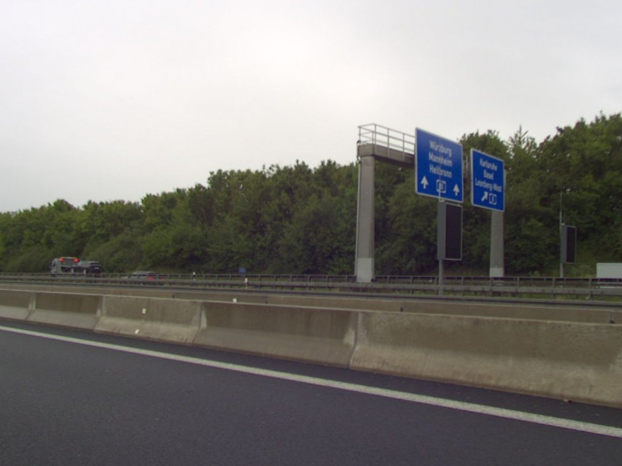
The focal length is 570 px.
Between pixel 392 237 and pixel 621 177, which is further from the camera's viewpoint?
pixel 392 237

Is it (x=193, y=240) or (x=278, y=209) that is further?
(x=193, y=240)

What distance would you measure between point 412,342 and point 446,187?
88.5ft

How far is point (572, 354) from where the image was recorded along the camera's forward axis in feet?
20.6

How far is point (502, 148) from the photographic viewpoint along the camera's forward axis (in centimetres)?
4788

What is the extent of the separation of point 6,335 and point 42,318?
1852 millimetres

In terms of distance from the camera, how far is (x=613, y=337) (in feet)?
19.8

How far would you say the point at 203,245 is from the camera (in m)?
67.5

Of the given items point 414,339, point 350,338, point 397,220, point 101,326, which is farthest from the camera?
point 397,220

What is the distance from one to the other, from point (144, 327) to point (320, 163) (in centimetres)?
5363

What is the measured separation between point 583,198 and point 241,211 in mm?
35018

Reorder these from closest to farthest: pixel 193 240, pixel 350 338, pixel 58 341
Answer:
pixel 350 338 < pixel 58 341 < pixel 193 240

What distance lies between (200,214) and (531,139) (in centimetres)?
4051

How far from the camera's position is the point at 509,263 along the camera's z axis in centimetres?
4413

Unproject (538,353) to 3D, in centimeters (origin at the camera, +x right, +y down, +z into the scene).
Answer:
(254, 131, 643)

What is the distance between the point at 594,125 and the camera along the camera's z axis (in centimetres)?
4558

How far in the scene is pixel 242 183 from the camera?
7180 centimetres

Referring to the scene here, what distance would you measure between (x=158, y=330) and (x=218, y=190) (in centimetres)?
6221

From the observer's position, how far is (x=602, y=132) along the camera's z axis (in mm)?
44105

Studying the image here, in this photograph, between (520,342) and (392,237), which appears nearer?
(520,342)

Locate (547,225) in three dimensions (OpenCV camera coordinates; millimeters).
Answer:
(18637, -568, 45846)

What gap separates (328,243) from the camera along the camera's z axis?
5380 centimetres

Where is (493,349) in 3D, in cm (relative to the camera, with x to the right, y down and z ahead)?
(215, 135, 679)
